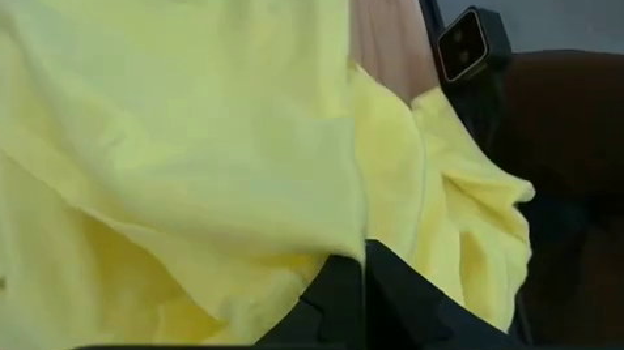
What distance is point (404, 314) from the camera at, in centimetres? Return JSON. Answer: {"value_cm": 6.7}
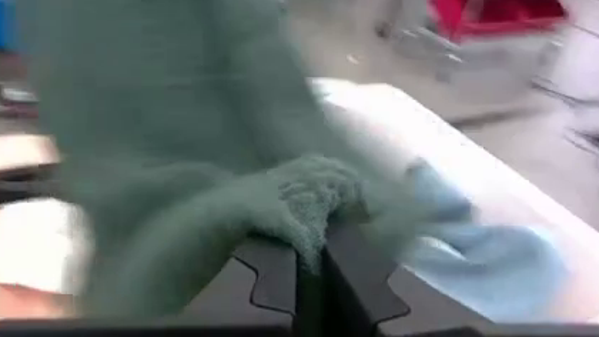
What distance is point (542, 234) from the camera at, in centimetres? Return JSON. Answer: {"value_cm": 47.0}
